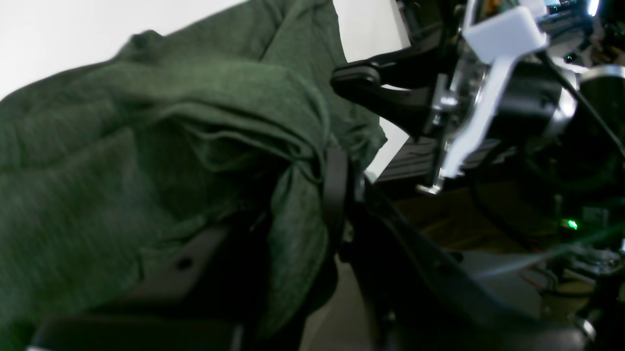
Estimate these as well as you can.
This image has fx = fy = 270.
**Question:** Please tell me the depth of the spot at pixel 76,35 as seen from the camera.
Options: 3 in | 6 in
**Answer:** 6 in

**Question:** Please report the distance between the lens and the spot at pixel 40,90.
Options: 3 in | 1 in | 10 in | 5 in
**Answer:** 5 in

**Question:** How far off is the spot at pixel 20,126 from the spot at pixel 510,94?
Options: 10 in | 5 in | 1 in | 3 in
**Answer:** 10 in

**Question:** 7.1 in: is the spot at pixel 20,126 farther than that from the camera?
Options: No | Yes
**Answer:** No

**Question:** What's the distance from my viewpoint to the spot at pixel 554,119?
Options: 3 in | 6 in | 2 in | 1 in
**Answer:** 6 in

